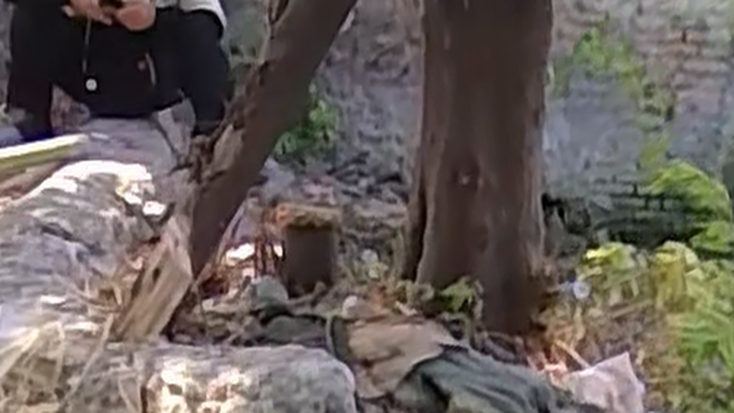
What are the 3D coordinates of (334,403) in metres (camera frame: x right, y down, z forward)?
(-0.049, 0.288, 1.681)

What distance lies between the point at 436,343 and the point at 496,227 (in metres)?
0.239

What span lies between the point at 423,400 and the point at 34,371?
68.5 cm

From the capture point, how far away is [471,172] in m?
2.016

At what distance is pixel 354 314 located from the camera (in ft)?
6.676

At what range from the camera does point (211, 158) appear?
6.243 feet

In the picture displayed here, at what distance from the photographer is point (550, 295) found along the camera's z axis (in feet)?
6.736

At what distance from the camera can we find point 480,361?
1888mm

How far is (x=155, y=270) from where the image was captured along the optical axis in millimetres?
1998

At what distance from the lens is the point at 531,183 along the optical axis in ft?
6.812

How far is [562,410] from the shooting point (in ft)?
6.291

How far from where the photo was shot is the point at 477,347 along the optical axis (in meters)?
1.917

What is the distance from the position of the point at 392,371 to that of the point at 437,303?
17.9 cm

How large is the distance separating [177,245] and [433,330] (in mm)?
462

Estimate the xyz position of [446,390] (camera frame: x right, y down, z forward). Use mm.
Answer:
(123, 289, 1831)

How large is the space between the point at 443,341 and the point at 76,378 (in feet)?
2.031

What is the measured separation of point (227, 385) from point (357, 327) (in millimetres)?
329

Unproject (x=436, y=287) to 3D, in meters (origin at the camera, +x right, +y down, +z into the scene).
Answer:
(0.118, 0.140, 2.007)
